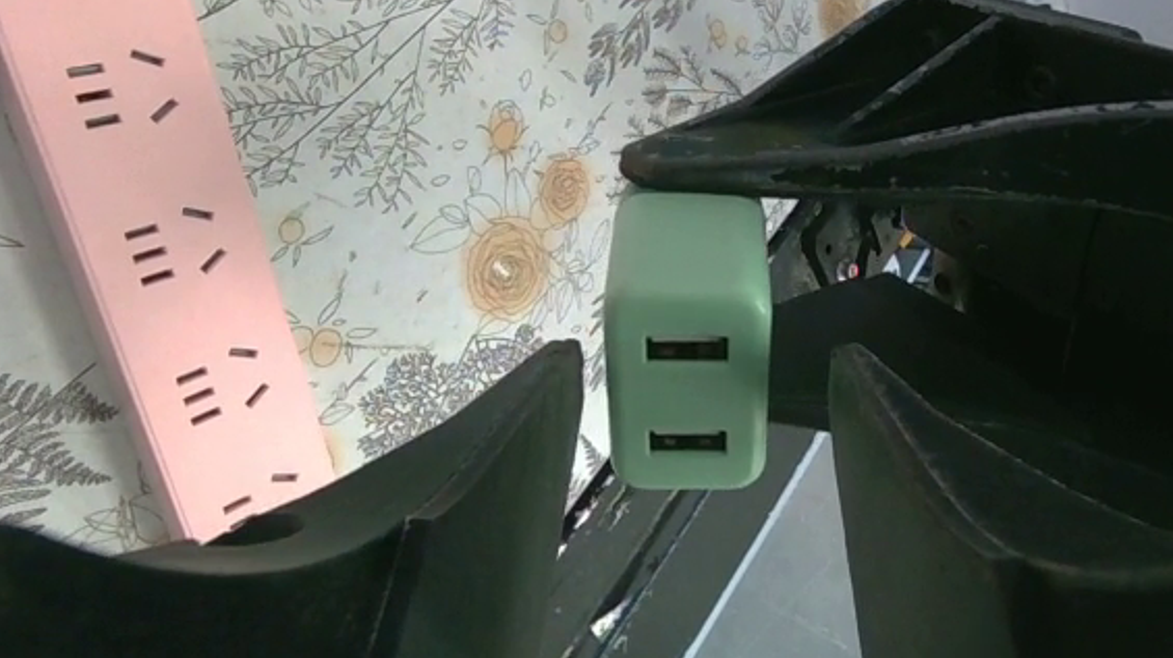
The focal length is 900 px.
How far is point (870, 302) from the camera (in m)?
0.207
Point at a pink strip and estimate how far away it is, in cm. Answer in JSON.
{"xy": [125, 144], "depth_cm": 22.5}
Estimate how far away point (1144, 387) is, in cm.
17.7
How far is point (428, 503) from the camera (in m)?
0.078
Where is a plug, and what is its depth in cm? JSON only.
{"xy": [686, 331], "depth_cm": 13.6}
